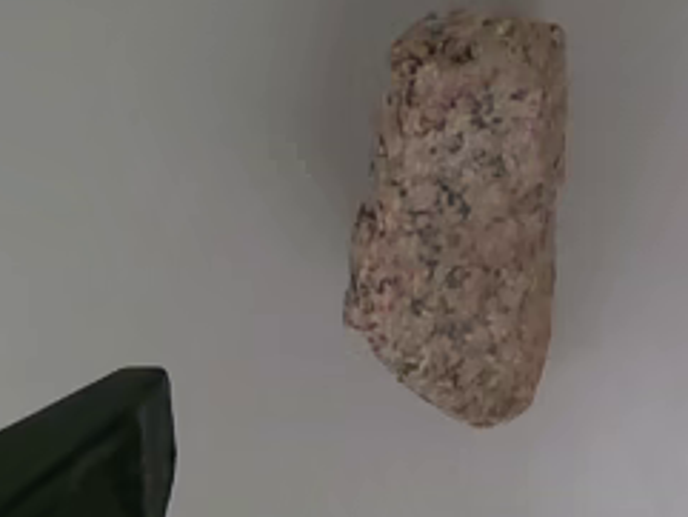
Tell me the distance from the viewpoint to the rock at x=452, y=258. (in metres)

~0.159 m

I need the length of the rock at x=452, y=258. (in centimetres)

~5.8 cm

